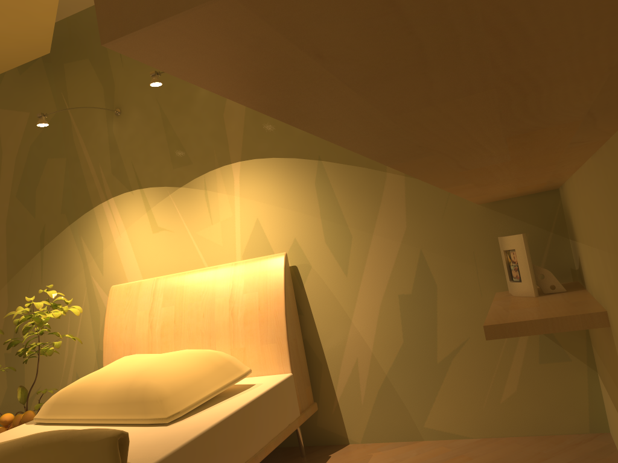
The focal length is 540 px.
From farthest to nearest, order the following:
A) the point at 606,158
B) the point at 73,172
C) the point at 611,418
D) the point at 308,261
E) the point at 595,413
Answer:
the point at 73,172
the point at 308,261
the point at 595,413
the point at 611,418
the point at 606,158

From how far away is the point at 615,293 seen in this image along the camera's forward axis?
3.73 feet

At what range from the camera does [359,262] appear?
2352 millimetres

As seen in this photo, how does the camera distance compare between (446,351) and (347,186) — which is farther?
(347,186)

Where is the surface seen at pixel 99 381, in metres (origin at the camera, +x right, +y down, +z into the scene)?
(-0.81, 0.58, 2.07)

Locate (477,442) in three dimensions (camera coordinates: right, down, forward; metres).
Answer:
(0.67, 0.84, 2.14)

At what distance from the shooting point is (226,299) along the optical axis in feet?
8.04

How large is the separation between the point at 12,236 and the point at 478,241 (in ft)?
8.55

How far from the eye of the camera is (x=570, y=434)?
205 centimetres

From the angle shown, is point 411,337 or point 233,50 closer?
point 233,50

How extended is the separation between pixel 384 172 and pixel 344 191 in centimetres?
20

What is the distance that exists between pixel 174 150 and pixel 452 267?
1478 millimetres

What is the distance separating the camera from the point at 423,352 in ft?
7.39

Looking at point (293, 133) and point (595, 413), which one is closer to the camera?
point (595, 413)

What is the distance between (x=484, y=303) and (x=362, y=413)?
0.73m

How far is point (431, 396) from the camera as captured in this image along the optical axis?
224 cm

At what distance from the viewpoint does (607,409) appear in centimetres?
192

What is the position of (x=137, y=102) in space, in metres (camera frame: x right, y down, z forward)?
(-0.89, -0.67, 2.79)

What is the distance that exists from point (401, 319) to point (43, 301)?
1.56 meters

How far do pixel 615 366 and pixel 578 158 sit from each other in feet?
2.16

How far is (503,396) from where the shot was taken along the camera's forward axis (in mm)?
2138

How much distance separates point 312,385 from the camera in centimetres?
244

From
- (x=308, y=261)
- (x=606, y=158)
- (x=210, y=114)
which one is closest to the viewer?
(x=606, y=158)
